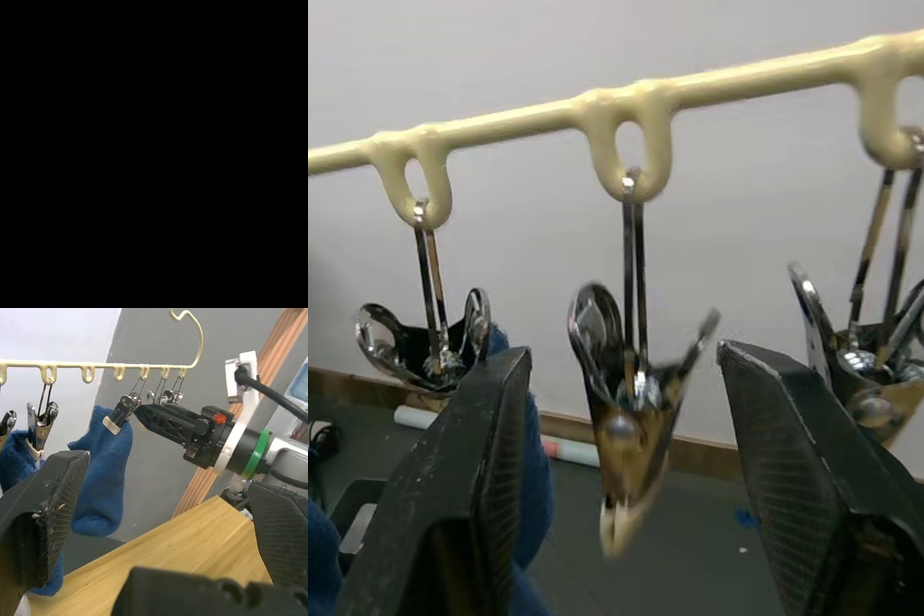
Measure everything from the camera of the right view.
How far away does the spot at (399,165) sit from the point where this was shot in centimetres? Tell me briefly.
From the lens, the spot at (399,165) is about 14.5 cm away.
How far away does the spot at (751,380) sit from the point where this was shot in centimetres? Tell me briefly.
From the lens, the spot at (751,380) is about 9.2 cm away.
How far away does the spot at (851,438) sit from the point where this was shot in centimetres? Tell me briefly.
From the lens, the spot at (851,438) is about 7.1 cm away.
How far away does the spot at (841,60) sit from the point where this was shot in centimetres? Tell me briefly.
From the lens, the spot at (841,60) is about 11.5 cm away.
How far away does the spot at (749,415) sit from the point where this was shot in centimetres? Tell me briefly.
From the lens, the spot at (749,415) is about 9.4 cm away.
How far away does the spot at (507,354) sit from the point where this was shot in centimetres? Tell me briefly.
From the lens, the spot at (507,354) is about 9.6 cm away.
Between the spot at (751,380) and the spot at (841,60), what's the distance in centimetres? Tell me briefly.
Going straight from the spot at (751,380) to the spot at (841,60) covers 7.7 cm.
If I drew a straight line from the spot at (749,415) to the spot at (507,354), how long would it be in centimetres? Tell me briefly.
The Euclidean distance from the spot at (749,415) to the spot at (507,354) measures 4.7 cm.
